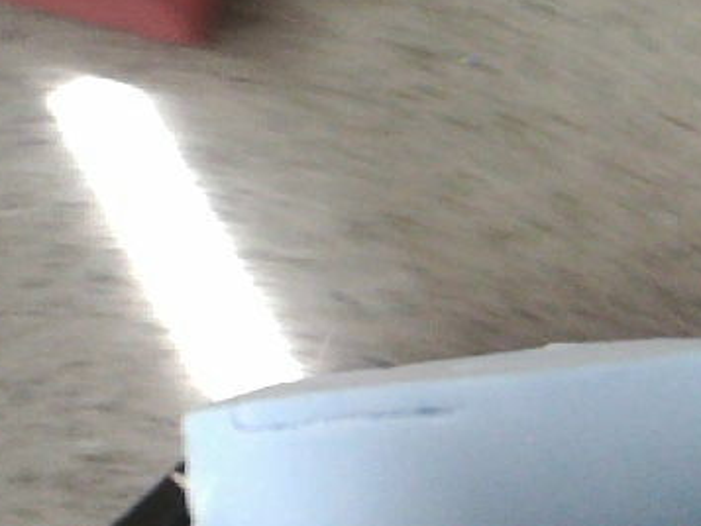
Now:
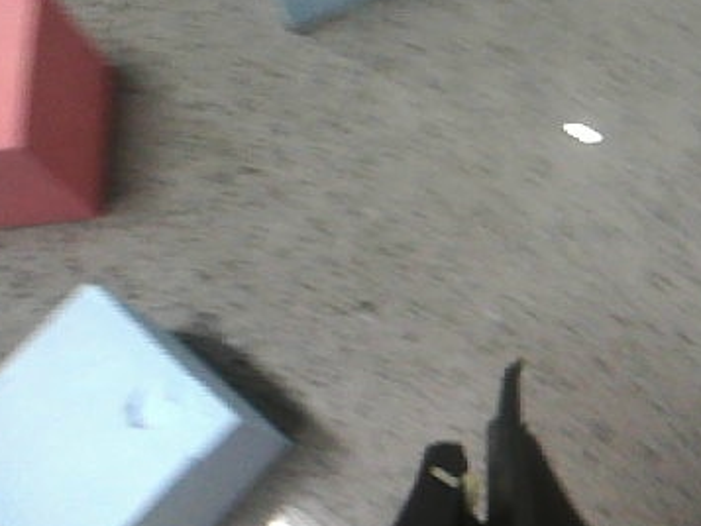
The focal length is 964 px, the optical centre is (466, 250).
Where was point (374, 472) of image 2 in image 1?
out of view
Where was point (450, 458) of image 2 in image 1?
on the gripper
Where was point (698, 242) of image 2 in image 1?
out of view
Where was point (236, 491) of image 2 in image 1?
out of view
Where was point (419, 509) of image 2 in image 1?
on the gripper
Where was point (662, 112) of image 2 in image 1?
out of view
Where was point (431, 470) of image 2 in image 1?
on the gripper
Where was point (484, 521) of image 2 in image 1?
on the gripper
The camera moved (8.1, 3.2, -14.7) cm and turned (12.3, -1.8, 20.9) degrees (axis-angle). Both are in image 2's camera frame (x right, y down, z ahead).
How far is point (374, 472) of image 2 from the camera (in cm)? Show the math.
In image 1: out of view, so can't triangulate
Depth ≈ 30.5 cm
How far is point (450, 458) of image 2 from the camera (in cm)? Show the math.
In image 1: it moves with the camera, so can't triangulate
Depth ≈ 10.7 cm
